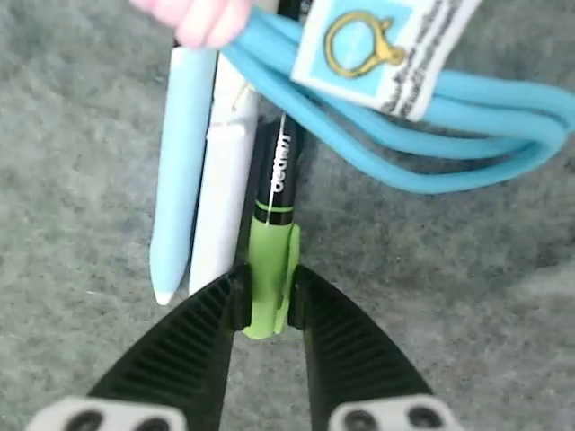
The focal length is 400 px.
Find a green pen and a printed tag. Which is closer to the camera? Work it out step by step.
Green pen: pixel (271, 225), depth ≈ 11.5 cm
Printed tag: pixel (382, 40), depth ≈ 8.6 cm
Depths: 8.6 < 11.5
Closer to the camera: printed tag
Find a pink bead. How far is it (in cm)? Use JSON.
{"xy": [202, 16], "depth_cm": 8.5}
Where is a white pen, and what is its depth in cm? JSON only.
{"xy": [225, 171], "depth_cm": 10.8}
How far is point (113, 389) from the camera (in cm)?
7.7
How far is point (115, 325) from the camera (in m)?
0.14
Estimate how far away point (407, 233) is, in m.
0.12
